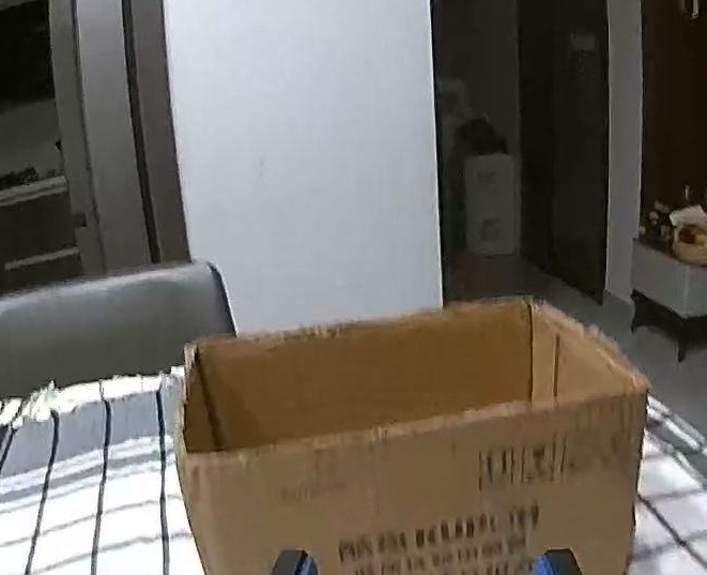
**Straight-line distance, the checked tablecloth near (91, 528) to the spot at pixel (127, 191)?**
~4 ft

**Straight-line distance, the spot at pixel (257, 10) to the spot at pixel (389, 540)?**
~4 ft

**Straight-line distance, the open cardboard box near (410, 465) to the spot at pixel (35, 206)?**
~11 ft

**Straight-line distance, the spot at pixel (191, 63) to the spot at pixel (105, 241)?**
~2 ft

